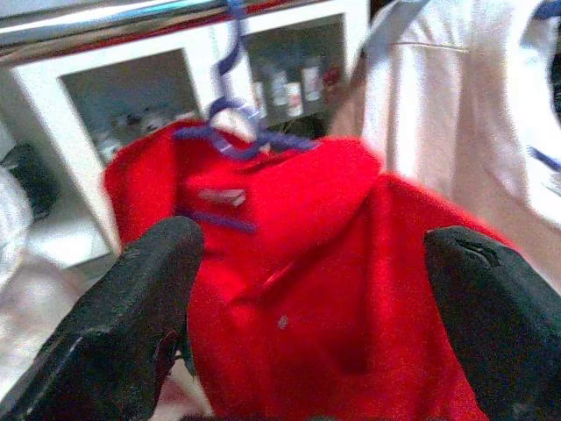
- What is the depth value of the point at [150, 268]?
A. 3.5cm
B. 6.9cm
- B.
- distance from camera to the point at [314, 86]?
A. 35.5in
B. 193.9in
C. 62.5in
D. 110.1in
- A.
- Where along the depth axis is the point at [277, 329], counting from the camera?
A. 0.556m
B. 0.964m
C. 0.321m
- C.
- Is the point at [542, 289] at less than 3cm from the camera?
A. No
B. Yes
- A.
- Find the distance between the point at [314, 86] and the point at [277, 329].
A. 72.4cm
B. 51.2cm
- A.
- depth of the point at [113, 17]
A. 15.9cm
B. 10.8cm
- A.
